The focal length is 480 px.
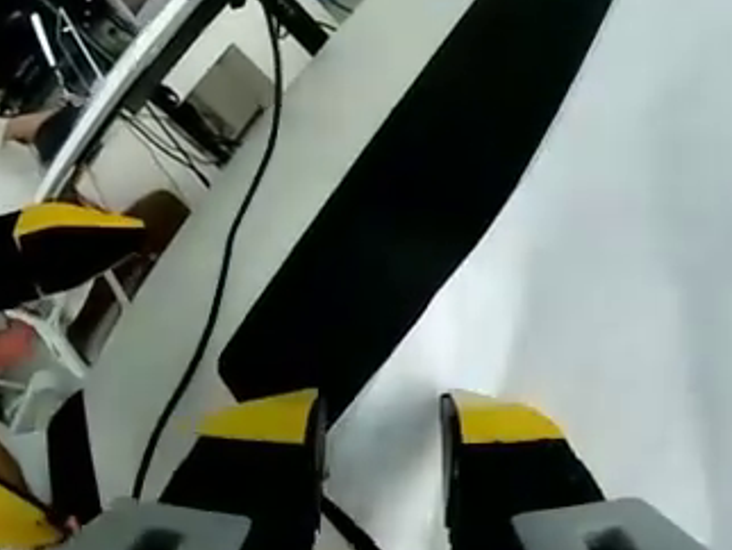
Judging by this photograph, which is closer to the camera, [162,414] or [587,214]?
[587,214]

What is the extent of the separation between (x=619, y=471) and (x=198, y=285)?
0.848ft

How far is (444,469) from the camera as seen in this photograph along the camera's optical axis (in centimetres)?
11.5

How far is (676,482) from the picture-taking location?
0.260ft

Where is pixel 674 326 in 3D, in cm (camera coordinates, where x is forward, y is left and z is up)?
(9.8, -7.3, -1.5)

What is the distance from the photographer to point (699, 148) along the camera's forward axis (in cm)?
11.3

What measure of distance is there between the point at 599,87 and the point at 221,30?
5.834 feet

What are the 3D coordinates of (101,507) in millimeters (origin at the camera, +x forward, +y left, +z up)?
(227, 152, -144)

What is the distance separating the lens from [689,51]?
0.422ft

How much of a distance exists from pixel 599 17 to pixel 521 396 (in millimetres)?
169

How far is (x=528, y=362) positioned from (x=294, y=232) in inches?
6.08

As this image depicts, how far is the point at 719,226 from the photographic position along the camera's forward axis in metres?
0.099

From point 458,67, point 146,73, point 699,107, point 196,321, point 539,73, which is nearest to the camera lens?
point 699,107

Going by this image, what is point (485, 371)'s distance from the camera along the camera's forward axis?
13.0 centimetres

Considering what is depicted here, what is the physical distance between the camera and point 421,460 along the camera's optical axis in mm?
128

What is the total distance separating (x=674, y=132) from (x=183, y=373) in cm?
25.0

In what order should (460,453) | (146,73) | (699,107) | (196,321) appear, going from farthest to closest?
(146,73)
(196,321)
(699,107)
(460,453)

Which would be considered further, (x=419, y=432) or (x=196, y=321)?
(x=196, y=321)

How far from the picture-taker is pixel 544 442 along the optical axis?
92mm

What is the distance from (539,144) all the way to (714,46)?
0.078m

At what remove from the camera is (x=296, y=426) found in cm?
9.7

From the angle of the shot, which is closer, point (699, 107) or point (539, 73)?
point (699, 107)

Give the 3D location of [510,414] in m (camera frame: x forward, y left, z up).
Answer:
(0.103, -0.032, -0.033)
